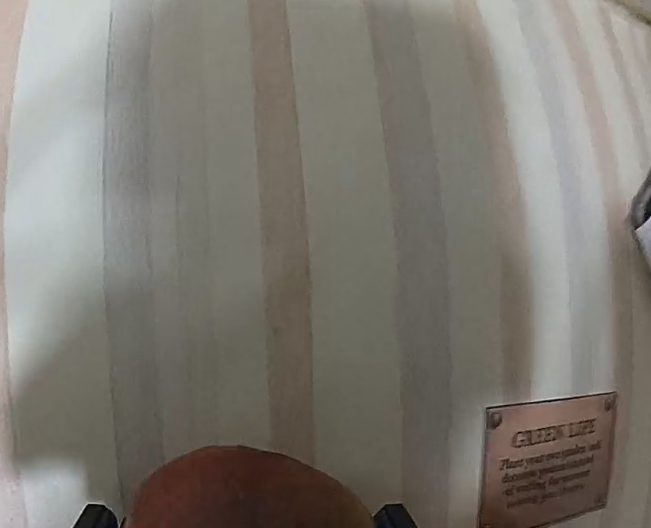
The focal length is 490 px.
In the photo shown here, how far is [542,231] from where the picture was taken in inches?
6.60

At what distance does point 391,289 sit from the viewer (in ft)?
0.470

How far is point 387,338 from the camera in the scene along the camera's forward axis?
14.1 centimetres

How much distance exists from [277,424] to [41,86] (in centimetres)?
12.0

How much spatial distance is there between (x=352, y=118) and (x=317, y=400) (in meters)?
0.086

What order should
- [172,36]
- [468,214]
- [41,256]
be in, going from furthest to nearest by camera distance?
[468,214], [172,36], [41,256]

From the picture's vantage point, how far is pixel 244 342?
0.127 m

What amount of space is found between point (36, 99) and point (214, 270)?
74 mm

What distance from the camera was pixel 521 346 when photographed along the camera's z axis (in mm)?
158

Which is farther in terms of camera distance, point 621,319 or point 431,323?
point 621,319

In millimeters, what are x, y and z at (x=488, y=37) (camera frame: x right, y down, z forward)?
(68, -94, 175)

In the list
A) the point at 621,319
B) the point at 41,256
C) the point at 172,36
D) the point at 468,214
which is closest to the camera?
the point at 41,256

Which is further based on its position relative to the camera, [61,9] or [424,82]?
[424,82]

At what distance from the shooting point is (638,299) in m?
0.185

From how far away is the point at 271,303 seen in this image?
13.1cm

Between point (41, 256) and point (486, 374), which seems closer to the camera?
point (41, 256)

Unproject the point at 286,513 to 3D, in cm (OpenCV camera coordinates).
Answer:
(-0.6, 4.4, 7.8)

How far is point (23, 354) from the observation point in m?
0.107

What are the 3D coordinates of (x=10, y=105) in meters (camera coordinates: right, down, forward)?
(-0.086, -0.052, 0.115)

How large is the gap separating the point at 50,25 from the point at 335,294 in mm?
122

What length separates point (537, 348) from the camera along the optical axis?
0.525 feet

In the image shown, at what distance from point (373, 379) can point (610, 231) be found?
0.128m

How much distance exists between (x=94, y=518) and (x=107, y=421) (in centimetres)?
3.4
